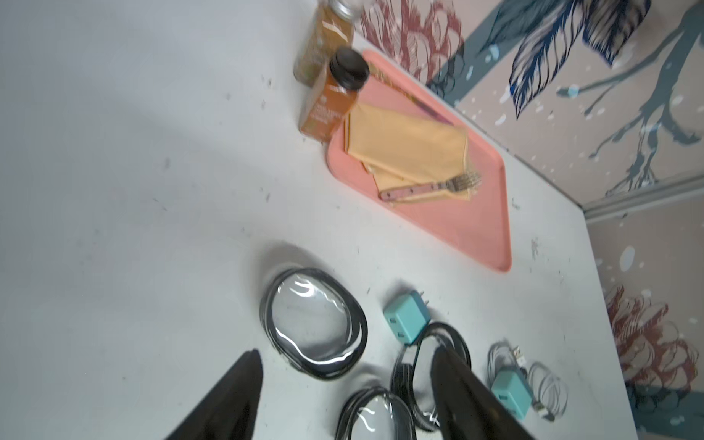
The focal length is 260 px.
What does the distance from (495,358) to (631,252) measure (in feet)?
2.040

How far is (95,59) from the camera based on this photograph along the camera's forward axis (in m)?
0.238

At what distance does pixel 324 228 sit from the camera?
0.310 meters

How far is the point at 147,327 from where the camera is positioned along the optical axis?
202 mm

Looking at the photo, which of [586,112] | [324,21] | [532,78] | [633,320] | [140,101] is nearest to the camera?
[140,101]

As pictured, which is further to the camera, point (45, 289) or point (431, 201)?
point (431, 201)

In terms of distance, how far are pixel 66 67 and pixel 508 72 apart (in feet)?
2.199

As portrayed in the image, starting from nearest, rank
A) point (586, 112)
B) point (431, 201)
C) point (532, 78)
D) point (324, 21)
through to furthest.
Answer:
1. point (324, 21)
2. point (431, 201)
3. point (532, 78)
4. point (586, 112)

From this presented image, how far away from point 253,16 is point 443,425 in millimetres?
454

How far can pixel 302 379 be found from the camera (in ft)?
0.816

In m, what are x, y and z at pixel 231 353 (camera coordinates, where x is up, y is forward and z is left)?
(-0.110, 0.226, 0.106)

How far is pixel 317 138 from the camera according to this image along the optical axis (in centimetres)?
33.3

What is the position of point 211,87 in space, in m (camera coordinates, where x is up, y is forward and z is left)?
(0.142, 0.290, 0.161)

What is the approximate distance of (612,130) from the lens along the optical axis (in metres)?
0.593

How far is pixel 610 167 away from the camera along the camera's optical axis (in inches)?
26.55

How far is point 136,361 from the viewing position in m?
0.194

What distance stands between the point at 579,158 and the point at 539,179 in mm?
111

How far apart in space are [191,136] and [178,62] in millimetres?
88

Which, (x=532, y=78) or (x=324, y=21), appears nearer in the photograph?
(x=324, y=21)

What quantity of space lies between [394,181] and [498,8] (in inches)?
13.72

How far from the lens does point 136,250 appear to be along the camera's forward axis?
0.212 m

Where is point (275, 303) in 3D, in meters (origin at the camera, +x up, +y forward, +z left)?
(-0.078, 0.256, 0.077)

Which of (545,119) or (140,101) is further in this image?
(545,119)
